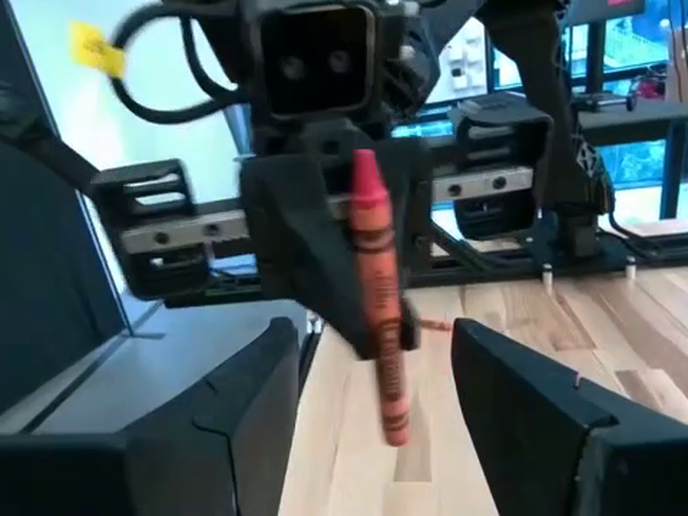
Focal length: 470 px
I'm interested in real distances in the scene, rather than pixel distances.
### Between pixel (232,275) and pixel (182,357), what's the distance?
~183cm

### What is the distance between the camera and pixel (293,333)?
Roughly 9cm from the viewpoint.

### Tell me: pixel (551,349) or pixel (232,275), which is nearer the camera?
Pixel (551,349), by the look of it.

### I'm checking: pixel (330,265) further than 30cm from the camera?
no

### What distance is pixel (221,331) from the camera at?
It's 261cm away.

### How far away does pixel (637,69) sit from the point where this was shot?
It's roughly 268cm from the lens.

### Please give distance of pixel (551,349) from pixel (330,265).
Estimated: 44cm.

